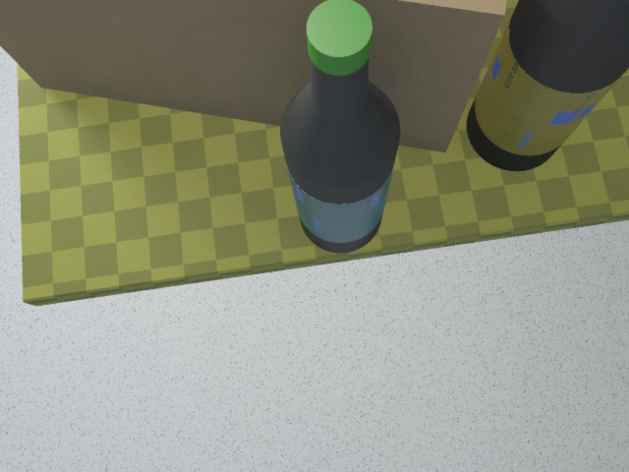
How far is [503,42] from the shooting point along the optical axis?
45.8cm

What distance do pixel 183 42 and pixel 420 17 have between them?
18.8cm

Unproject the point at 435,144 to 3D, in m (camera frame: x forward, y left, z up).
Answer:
(0.575, -0.110, 0.084)

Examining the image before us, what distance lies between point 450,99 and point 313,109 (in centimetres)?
17.8

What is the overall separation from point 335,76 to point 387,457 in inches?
49.34

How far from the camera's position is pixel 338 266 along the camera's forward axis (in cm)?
151.9

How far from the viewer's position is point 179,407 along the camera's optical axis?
1454mm

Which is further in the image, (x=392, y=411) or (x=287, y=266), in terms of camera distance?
(x=392, y=411)

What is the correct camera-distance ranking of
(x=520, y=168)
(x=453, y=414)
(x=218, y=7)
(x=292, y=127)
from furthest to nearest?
(x=453, y=414), (x=520, y=168), (x=218, y=7), (x=292, y=127)

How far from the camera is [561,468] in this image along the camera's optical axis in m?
1.39

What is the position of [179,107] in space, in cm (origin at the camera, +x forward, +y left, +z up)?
(60.6, 13.0, 12.3)

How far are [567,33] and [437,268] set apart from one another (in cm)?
115.7

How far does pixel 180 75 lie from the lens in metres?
0.54

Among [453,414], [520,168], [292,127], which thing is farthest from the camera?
[453,414]

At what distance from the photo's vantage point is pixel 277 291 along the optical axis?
4.956 feet

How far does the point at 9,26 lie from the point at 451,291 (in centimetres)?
117.5

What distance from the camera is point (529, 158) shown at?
55.1cm

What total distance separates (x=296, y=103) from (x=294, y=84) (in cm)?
14.5

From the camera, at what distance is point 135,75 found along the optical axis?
0.56 m

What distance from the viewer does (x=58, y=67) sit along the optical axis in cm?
56.9

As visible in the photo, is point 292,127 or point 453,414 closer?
point 292,127

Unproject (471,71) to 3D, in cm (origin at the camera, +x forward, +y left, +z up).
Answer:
(44.4, -11.0, 11.6)
